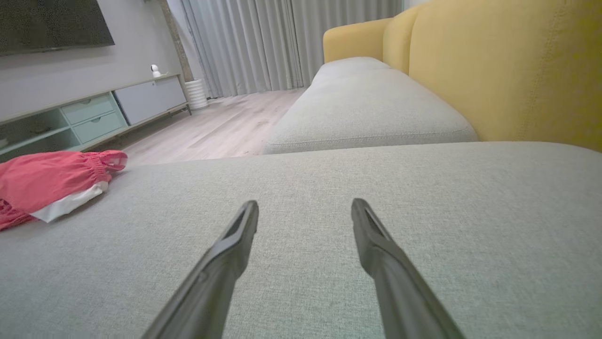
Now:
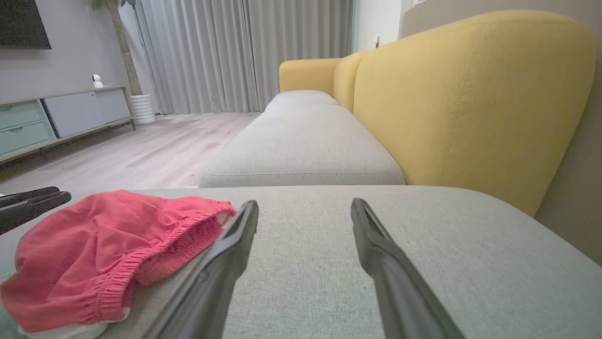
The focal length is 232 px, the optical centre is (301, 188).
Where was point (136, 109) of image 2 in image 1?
[190, 95]
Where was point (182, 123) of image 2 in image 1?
[231, 104]
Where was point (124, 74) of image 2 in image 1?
[177, 62]
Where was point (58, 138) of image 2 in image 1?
[129, 126]
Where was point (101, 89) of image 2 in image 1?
[159, 78]
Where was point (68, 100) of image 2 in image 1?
[134, 90]
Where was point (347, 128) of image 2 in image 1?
[407, 90]
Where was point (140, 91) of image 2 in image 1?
[192, 77]
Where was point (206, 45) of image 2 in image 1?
[248, 23]
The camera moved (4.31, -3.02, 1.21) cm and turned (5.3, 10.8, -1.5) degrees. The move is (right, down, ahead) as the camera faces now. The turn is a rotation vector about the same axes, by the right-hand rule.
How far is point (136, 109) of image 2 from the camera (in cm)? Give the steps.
Same point in image 1: (190, 95)
Lens distortion: small
With the camera's turn undone = (190, 95) rotated by (-5.3, -10.8, 1.5) degrees = (138, 106)
Disparity in y = 106 − 109 = -3 px, too small to triangulate
Depth by eye ≈ 279.6 cm
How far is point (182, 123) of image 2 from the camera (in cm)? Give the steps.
Same point in image 1: (231, 104)
Lens distortion: small
With the camera's turn undone = (231, 104) rotated by (-5.3, -10.8, 1.5) degrees = (185, 120)
Disparity in x = 185 − 182 = 3 px, too small to triangulate
Depth by eye ≈ 297.0 cm
